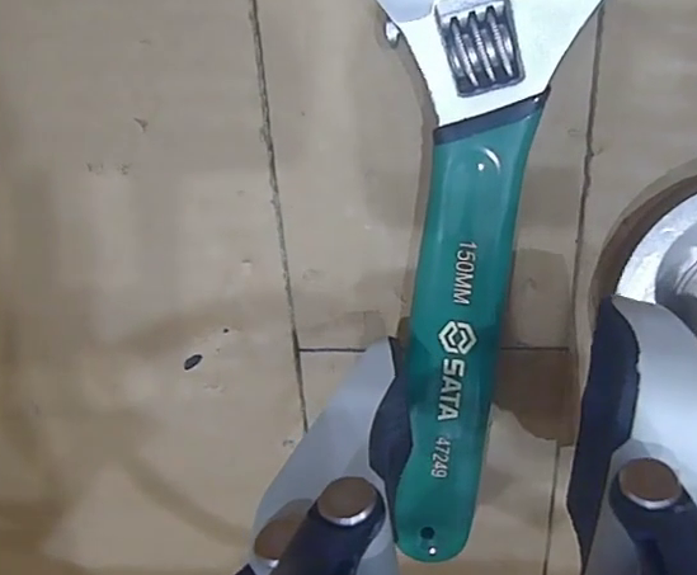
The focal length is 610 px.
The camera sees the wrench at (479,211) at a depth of 11.8cm.
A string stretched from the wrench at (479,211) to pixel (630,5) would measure 4.7cm.
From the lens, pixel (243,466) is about 15.2cm away.
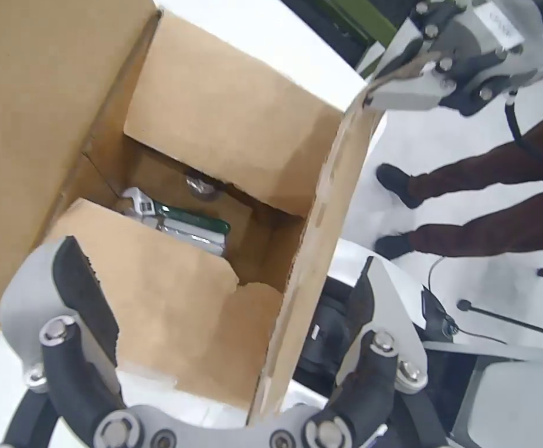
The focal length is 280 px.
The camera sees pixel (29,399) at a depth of 6.3cm.
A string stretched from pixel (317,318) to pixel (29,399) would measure 87.9cm.
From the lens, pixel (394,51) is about 21.4cm away.
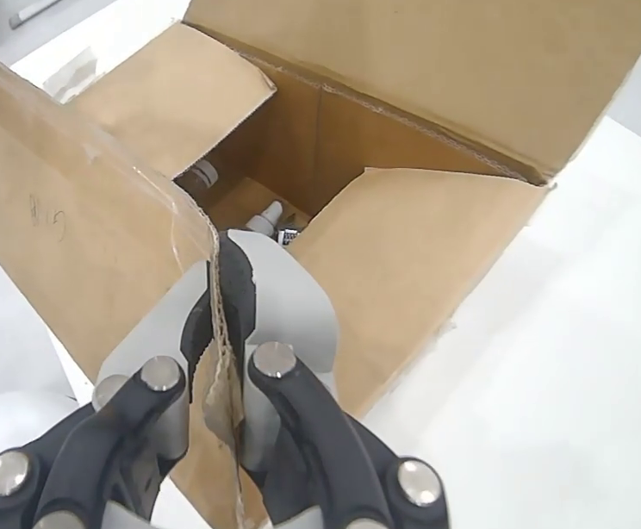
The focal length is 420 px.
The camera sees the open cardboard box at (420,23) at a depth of 25.2cm.
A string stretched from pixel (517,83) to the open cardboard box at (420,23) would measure 6.7cm.
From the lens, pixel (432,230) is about 23.6cm away.
